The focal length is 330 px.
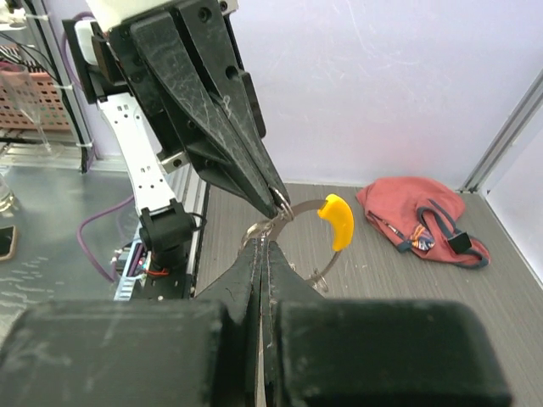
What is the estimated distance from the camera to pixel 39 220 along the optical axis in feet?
2.232

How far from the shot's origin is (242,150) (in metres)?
0.184

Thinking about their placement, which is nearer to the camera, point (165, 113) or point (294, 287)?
point (294, 287)

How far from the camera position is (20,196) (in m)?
0.722

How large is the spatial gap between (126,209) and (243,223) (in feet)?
0.847

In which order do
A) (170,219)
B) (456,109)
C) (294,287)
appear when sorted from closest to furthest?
1. (294,287)
2. (170,219)
3. (456,109)

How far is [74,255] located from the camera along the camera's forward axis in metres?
0.630

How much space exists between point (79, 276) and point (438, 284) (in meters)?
0.685

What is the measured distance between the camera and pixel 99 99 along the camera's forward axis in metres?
0.508

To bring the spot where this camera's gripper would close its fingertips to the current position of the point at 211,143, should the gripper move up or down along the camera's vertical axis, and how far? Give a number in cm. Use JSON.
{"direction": "up", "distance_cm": 5.8}

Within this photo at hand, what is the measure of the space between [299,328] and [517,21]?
0.851 metres

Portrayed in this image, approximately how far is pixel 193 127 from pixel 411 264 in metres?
0.616

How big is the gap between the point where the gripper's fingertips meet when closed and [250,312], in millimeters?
81

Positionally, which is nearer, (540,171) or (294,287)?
(294,287)

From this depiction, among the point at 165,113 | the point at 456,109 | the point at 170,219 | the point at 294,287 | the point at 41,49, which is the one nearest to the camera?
the point at 294,287

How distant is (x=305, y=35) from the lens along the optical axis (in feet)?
2.125

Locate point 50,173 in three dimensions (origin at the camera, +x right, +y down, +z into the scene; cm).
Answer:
(-51.2, -8.0, 78.1)

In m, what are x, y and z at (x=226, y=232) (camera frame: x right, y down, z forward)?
(-0.085, 0.054, 0.707)

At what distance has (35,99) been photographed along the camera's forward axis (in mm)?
762

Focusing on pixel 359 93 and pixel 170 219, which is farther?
pixel 359 93

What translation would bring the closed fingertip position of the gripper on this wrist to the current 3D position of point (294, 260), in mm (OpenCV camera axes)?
(58, 90, 521)

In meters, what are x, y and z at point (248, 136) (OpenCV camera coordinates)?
(-0.010, -0.039, 0.184)

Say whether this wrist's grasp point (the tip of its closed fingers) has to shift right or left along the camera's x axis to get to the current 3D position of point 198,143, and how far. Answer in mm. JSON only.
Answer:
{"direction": "left", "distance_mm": 41}

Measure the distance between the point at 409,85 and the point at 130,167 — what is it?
59.8 centimetres

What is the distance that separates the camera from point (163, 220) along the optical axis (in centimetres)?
52.7

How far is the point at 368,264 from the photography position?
0.678 meters

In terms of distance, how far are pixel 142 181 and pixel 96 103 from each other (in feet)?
0.468
